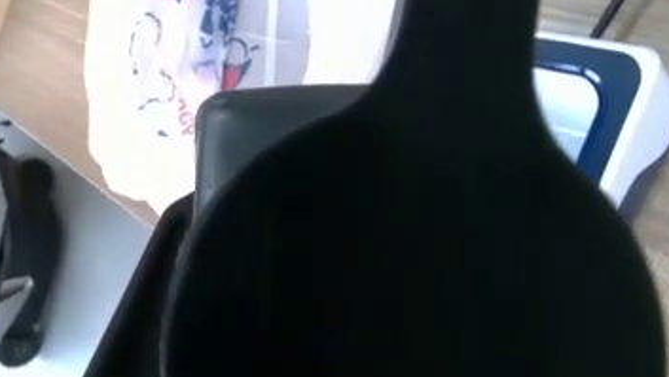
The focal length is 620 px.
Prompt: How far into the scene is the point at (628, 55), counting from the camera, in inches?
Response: 9.8

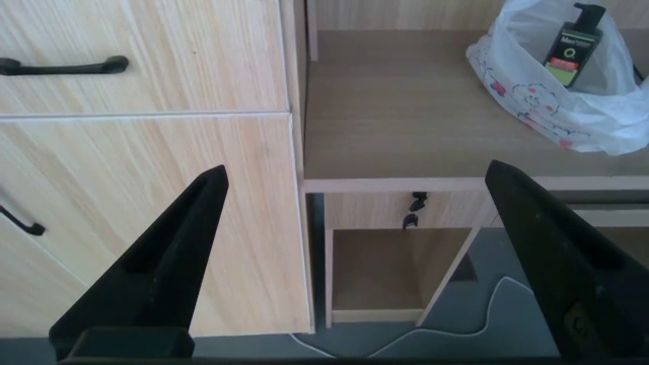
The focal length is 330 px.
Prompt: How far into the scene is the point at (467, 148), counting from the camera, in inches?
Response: 20.2

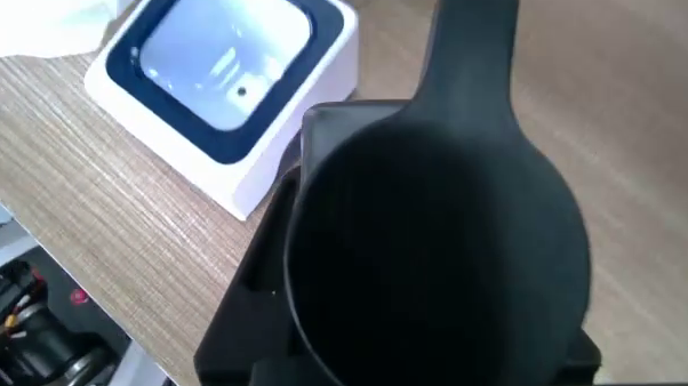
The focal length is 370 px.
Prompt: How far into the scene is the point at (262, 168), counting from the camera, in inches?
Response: 7.0

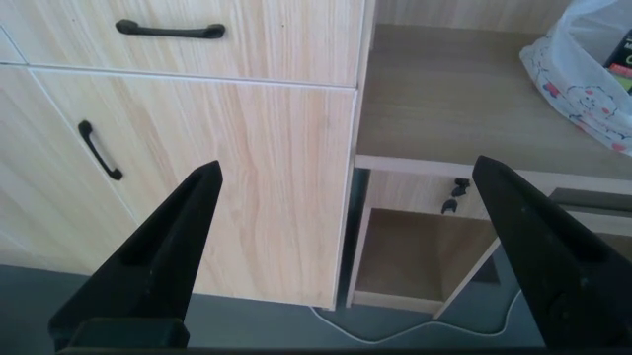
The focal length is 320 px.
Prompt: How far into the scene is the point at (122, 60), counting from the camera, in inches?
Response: 17.4

